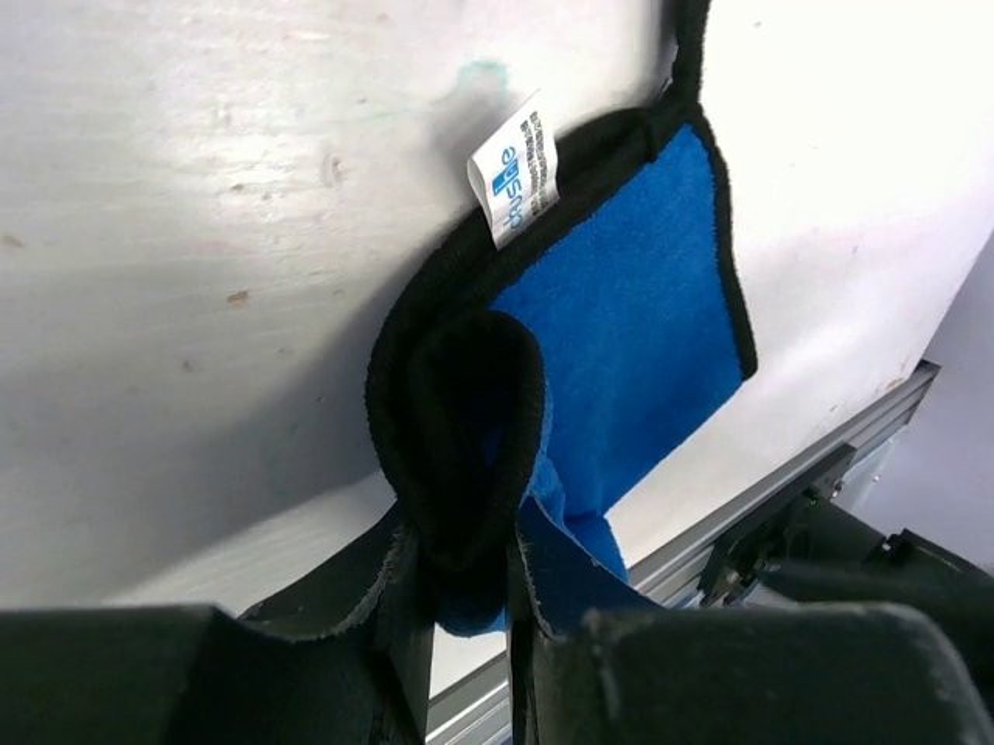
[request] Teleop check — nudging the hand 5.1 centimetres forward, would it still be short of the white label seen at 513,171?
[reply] no
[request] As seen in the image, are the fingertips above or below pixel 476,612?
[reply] above
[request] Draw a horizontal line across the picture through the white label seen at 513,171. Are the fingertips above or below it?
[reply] below
